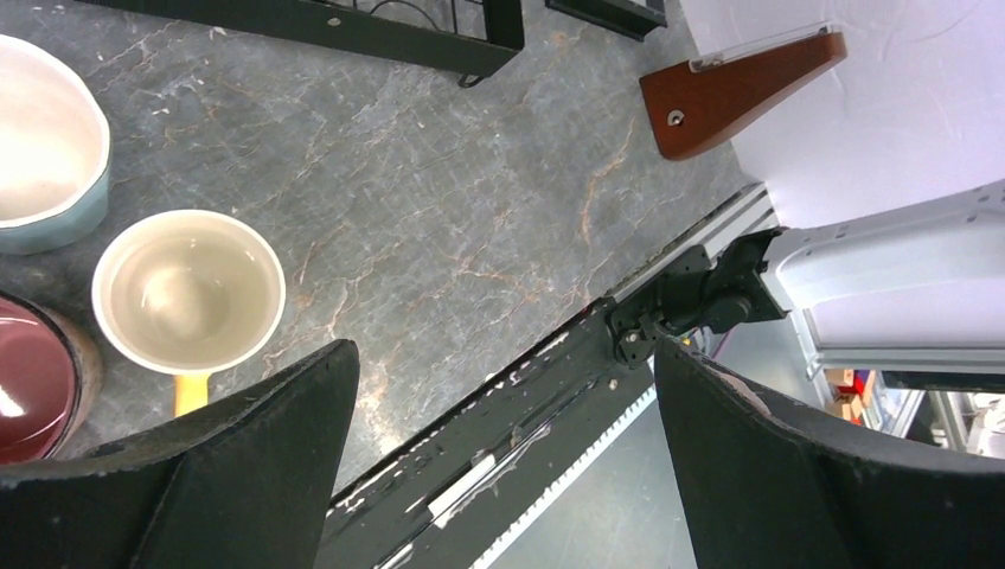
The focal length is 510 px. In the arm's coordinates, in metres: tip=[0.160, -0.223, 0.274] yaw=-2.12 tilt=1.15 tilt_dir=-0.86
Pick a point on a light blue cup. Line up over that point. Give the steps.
Light blue cup: pixel (53, 123)
Spot straight below the gripper: (293, 365)
Offset right in the picture ≈ -0.137 m
Offset up in the picture ≈ 0.121 m
Picture right, in the arm's axes = (cos(yaw), sin(yaw)) = (cos(-2.12), sin(-2.12)) = (-0.522, -0.853)
Picture up, in the arm's axes = (-sin(yaw), cos(yaw)) = (0.853, -0.522)
Move = offset right × picture right + offset up × picture up = -0.137 × (-0.522, -0.853) + 0.121 × (0.853, -0.522) = (0.175, 0.054) m
Target = tip + move = (0.160, -0.223) + (0.175, 0.054) = (0.335, -0.169) m
Distance to move = √(0.175² + 0.054²) = 0.183 m
Lined up before the move (within 0.02 m)? 0.183 ≥ 0.02, so no
